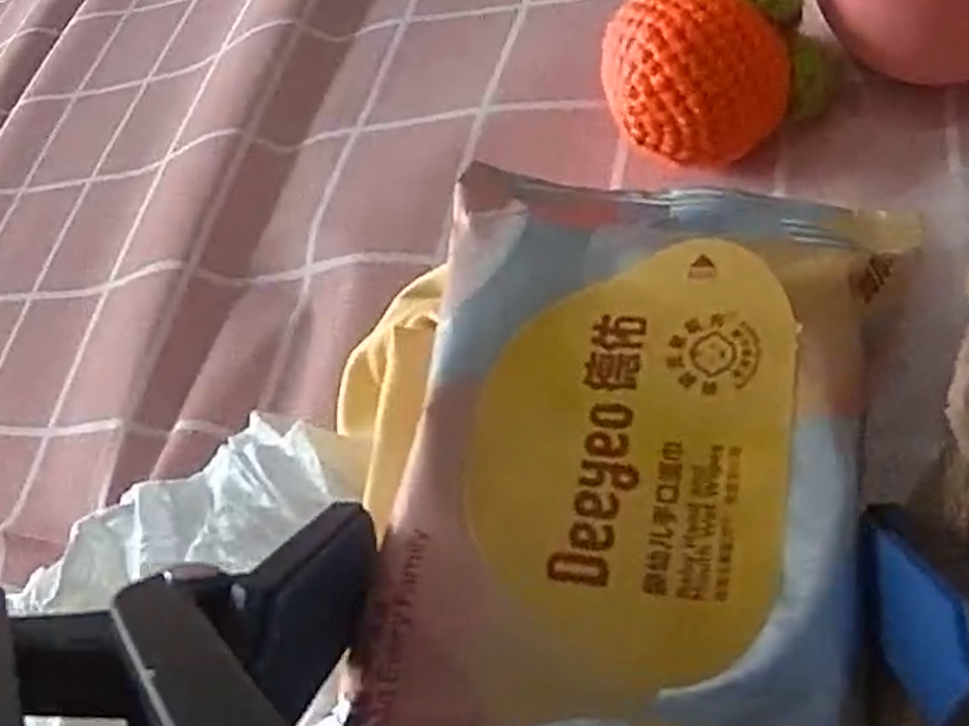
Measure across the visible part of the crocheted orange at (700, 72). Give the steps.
Real size ~ 4.1 cm
Edges: (601, 72), (790, 72)
Size in the image = 790 - 601 = 189 px
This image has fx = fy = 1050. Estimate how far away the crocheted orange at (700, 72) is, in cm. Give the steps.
Distance = focal length * real size / size in the image = 1050 * 4.1 / 189 = 22.8 cm
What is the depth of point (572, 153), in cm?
25.1
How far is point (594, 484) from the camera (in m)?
0.14
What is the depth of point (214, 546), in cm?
17.0
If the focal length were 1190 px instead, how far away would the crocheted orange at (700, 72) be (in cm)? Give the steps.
Distance = focal length * real size / size in the image = 1190 * 4.1 / 189 = 25.8 cm
